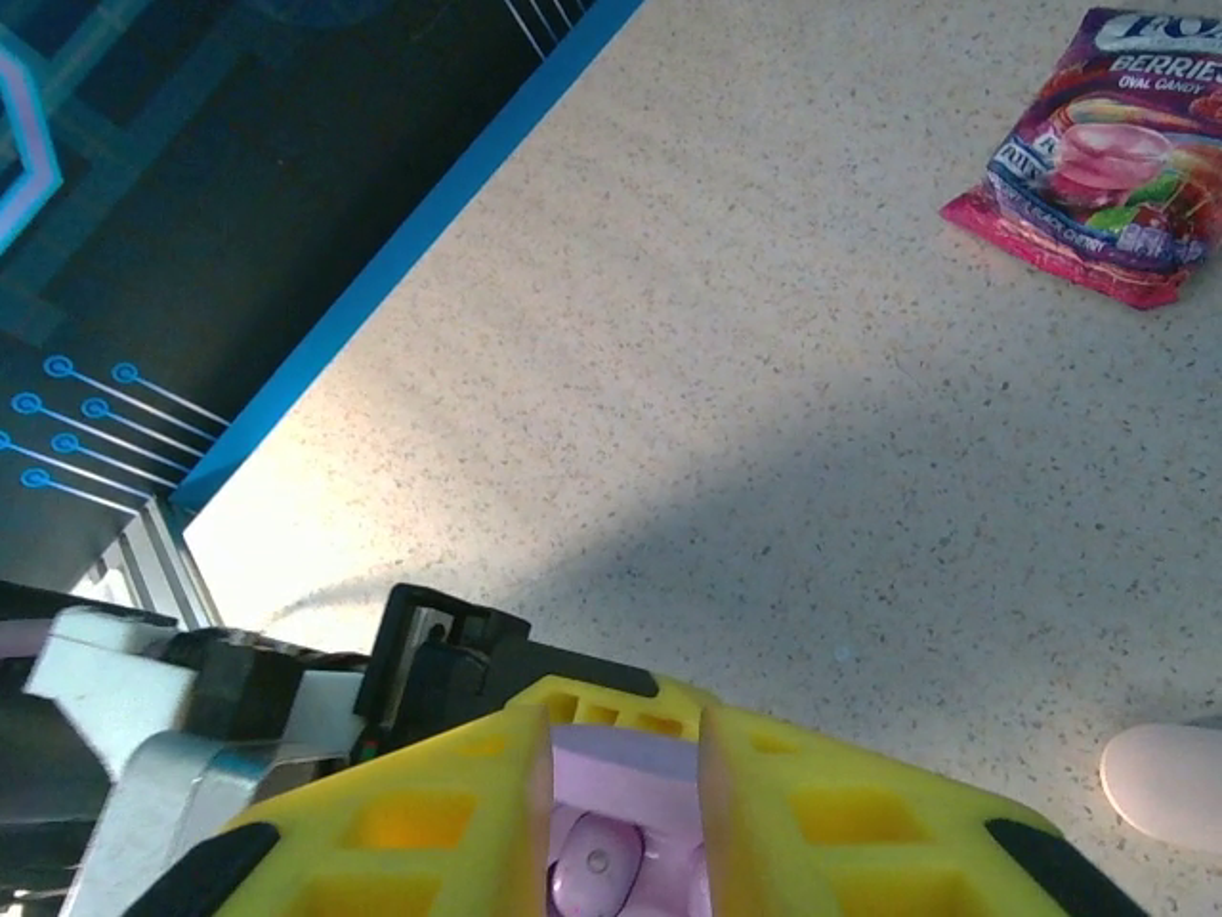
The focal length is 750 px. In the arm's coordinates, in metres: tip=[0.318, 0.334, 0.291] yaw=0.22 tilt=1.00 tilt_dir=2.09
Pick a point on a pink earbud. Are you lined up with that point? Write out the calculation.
Pink earbud: at (596, 870)
Spot straight below the gripper: (897, 817)
Error right in the image ≈ -0.031 m
Error up in the image ≈ -0.016 m
Image right, in the arm's axes = (cos(yaw), sin(yaw)) = (cos(0.22), sin(0.22)) = (0.976, 0.218)
Image up, in the arm's axes = (-sin(yaw), cos(yaw)) = (-0.218, 0.976)
Move = error right × image right + error up × image up = -0.031 × (0.976, 0.218) + (-0.016) × (-0.218, 0.976) = (-0.027, -0.022) m
Target = tip + move = (0.318, 0.334) + (-0.027, -0.022) = (0.291, 0.312) m
Distance to move = √((-0.027)² + (-0.022)²) = 0.035 m
Lined up (within 0.02 m)? 0.035 ≥ 0.02, so no
